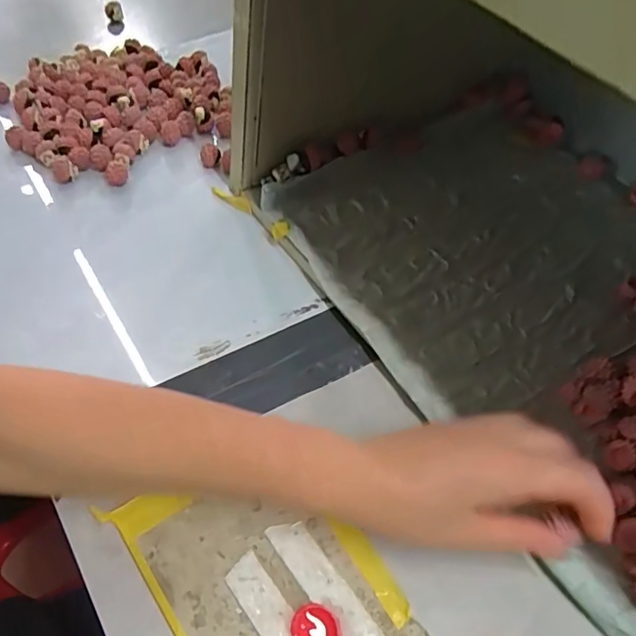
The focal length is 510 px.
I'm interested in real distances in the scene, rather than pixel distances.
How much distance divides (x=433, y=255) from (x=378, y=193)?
78mm

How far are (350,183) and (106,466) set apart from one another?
345 mm

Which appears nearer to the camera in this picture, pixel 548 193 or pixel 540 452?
pixel 540 452

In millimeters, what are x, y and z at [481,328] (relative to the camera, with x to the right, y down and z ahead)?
(113, 15, 415)

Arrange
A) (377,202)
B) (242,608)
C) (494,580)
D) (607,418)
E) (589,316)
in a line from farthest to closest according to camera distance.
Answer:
1. (377,202)
2. (589,316)
3. (607,418)
4. (494,580)
5. (242,608)

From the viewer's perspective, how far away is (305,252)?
0.433m

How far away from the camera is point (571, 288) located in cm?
46.1

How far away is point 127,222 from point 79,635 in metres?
0.401

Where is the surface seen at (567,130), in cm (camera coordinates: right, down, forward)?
(21.1, -15.5, 56.6)

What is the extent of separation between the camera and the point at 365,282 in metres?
0.424

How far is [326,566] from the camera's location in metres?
0.292

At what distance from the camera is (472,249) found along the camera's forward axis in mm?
470

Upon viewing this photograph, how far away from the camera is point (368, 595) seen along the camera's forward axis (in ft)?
0.944

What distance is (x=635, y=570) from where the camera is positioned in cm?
30.6

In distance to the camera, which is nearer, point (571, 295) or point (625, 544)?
point (625, 544)

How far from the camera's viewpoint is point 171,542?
0.282 m

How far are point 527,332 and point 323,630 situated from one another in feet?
0.867

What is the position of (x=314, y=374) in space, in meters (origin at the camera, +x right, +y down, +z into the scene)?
(-0.006, 0.045, 0.382)

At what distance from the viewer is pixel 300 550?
11.59 inches

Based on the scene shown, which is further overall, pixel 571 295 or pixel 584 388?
pixel 571 295

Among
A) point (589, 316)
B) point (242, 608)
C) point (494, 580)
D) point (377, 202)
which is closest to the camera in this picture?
point (242, 608)

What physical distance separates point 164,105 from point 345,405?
1.157 feet

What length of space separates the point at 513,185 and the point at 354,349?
0.220 m
